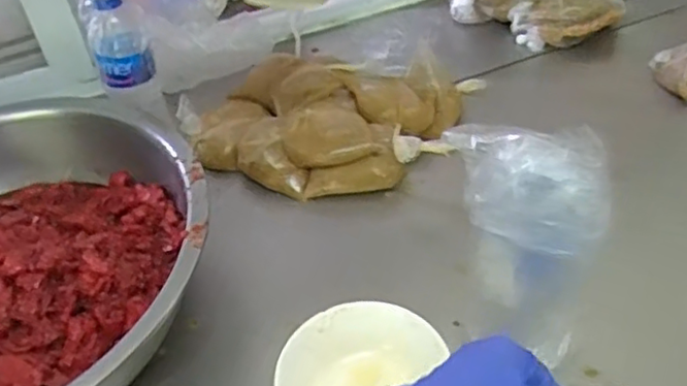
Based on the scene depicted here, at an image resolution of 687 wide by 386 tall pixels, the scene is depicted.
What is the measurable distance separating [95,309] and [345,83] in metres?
0.401

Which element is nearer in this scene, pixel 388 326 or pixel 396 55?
pixel 388 326

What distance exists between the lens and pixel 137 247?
0.664 m

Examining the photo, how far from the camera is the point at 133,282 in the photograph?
2.026 ft

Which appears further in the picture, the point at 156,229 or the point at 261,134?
the point at 261,134

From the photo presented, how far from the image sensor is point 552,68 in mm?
921

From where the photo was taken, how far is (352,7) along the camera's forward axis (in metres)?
1.025

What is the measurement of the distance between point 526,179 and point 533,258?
6.3cm

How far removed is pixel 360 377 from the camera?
22.51 inches

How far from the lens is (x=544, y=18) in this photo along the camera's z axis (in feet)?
3.045

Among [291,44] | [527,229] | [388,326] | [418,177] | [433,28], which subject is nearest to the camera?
[527,229]

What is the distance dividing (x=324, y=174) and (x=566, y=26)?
42.0 centimetres

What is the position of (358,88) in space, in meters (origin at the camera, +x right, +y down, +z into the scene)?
(0.018, -0.129, 0.830)

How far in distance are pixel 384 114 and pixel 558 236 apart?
1.175ft

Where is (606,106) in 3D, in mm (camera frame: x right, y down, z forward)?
(331, -109, 849)

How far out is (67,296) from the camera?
1.989 feet

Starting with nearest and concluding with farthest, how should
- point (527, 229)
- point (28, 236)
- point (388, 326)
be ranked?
point (527, 229)
point (388, 326)
point (28, 236)

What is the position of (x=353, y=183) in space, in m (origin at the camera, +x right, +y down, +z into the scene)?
(0.011, -0.011, 0.754)

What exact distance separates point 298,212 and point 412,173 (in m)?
0.136

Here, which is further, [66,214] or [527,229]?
[66,214]

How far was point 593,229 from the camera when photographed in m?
0.466

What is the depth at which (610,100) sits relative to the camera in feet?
2.806

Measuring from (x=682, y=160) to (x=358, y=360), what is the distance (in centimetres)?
45.8
